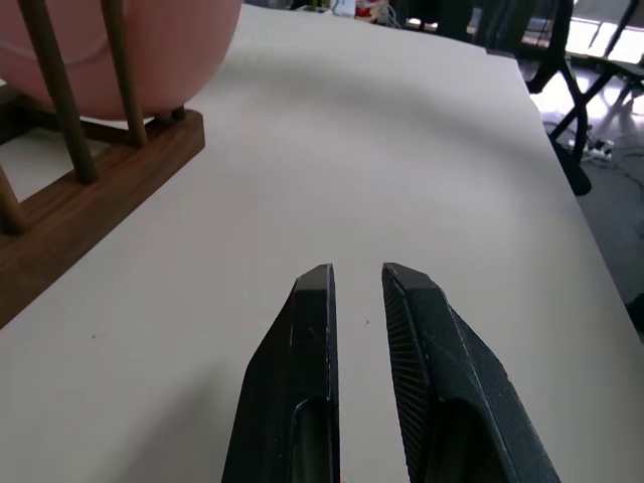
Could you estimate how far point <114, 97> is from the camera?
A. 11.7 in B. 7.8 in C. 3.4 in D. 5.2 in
B. 7.8 in
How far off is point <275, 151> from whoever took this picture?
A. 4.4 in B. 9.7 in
B. 9.7 in
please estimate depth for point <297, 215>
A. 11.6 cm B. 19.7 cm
B. 19.7 cm
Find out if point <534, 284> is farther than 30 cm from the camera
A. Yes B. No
B. No
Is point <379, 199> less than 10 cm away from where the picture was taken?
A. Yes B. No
B. No
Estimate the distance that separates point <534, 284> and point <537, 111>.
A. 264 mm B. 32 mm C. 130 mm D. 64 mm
A. 264 mm
